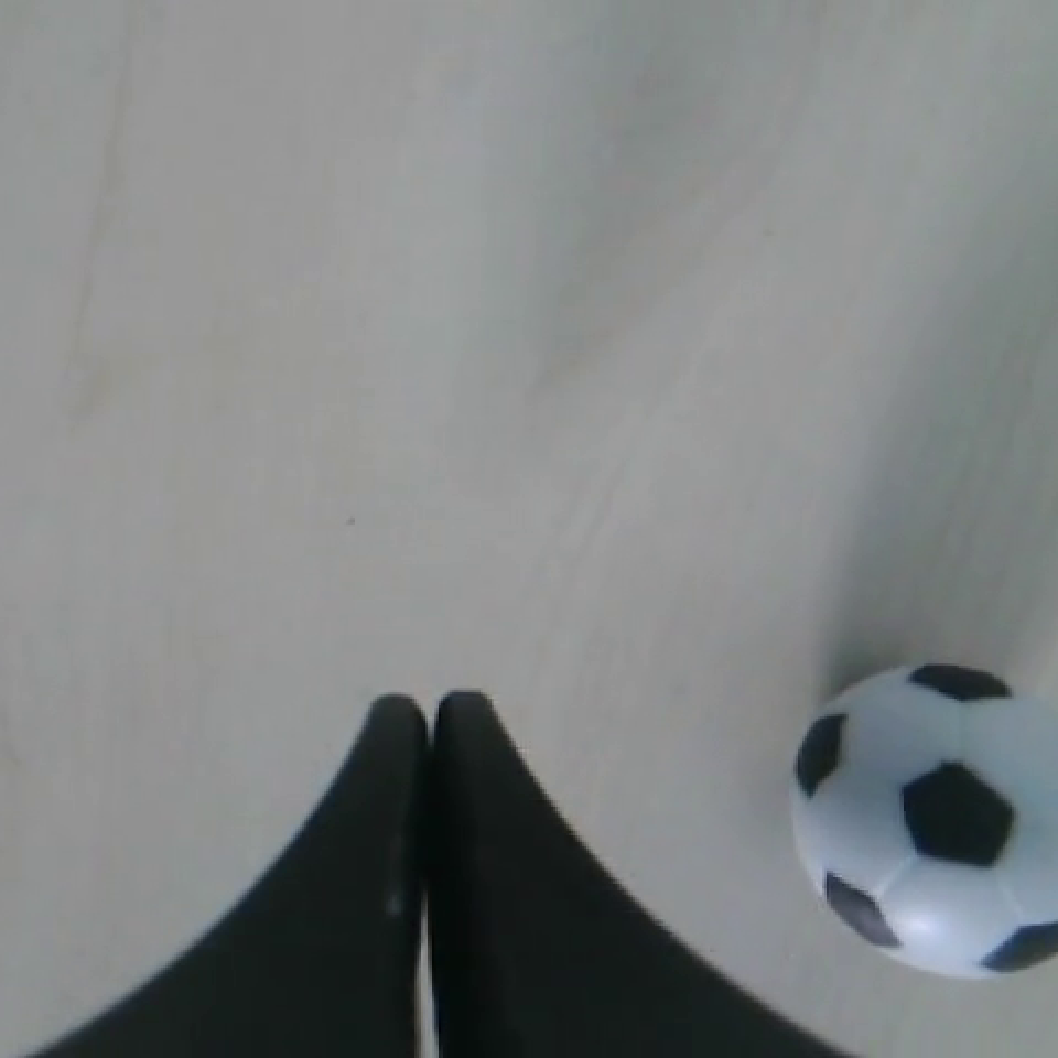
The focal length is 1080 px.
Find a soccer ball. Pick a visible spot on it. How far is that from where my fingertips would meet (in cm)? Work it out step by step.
Where the fingertips would meet: at (437, 773), depth ≈ 12.0 cm
Soccer ball: at (953, 818), depth ≈ 11.9 cm
Forward = object depth - fingertip depth = 11.9 - 12.0 = -0.1 cm
Right of the fingertips ≈ 5.6 cm
Down from the fingertips ≈ 0.4 cm
Total distance = √(forward² + right² + down²) = √((-0.1)² + 5.6² + 0.4²) = 5.6 cm
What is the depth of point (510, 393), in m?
0.140
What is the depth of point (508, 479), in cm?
14.2
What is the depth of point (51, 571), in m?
0.139
